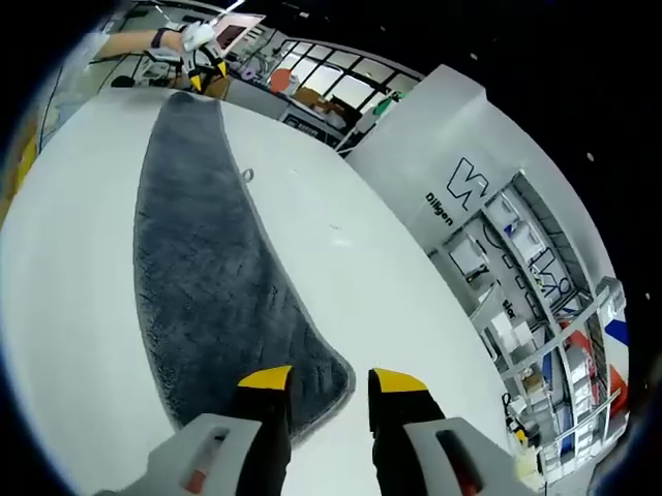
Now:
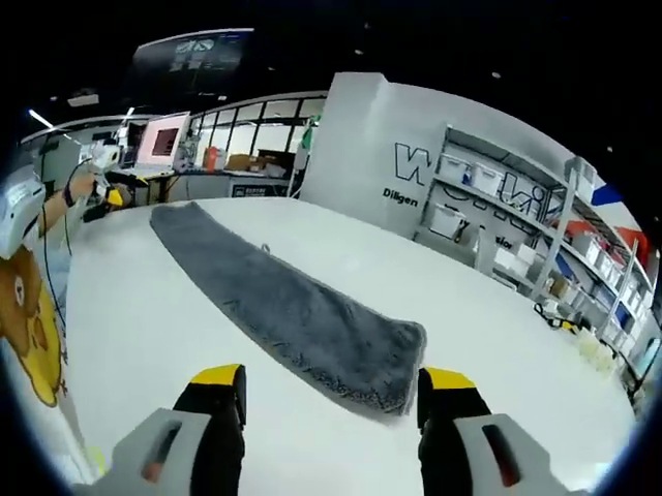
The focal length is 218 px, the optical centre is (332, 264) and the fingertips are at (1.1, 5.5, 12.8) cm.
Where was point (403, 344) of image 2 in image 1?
[313, 389]
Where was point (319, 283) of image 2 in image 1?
[266, 242]
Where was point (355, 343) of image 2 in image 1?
[244, 346]
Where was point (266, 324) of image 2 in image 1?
[156, 257]
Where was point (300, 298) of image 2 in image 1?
[225, 246]
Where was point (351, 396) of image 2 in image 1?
[179, 412]
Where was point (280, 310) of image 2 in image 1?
[186, 249]
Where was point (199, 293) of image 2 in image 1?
[134, 188]
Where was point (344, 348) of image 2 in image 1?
[224, 345]
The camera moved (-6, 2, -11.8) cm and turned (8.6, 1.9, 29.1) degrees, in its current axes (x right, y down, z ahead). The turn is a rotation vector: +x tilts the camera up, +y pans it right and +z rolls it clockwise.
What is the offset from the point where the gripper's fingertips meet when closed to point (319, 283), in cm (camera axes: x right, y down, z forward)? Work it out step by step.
Same point in image 1: (266, 242)
Lens distortion: small
Corrected for the turn = (266, 242) rotated by (-8.6, -1.9, -29.1) degrees = (264, 311)
Shift in x = 264 − 319 = -55 px
Pixels from centre = 264 − 332 = -68 px
Depth = (focal length × move right − pixels from centre × move ahead) ÷ shift = (218 × (-6) − (-68) × (-11.8)) ÷ (-55) = (-1308 − 802.4) ÷ (-55) = -2110.4 ÷ (-55) = 38.4 cm
Right of the camera = (x − centre x) × depth ÷ focal length = (319 − 332) × 38.4 ÷ 218 = -2.3 cm
Down from the camera = (y − centre y) × depth ÷ focal length = (283 − 264) × 38.4 ÷ 218 = 3.3 cm
From the fingertips = (right, down, depth) − fingertips = (-2.3, 3.3, 38.4) − (1.1, 5.5, 12.8) = (-3.4, -2.2, 25.6) cm
Between the fingers? no
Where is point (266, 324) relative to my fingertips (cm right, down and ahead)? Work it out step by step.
Same point in image 1: (156, 257)
Lens distortion: too large to triangulate
Depth ≈ 25.7 cm
Right of the camera ≈ -8.3 cm
Down from the camera ≈ 7.6 cm
From the fingertips = (right, down, depth) − fingertips = (-8.3, 7.6, 25.7) − (1.1, 5.5, 12.8) = (-9.4, 2.1, 12.9) cm
Between the fingers? no
